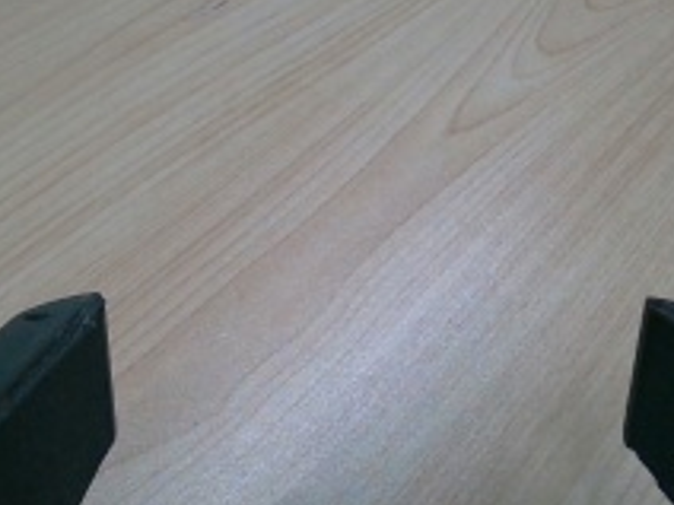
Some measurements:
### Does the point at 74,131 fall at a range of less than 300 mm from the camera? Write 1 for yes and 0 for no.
1

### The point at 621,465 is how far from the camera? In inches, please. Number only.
4.8

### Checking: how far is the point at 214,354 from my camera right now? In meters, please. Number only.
0.144

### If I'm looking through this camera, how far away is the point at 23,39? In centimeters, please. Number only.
24.2

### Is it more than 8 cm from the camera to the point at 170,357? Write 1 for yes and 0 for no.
1

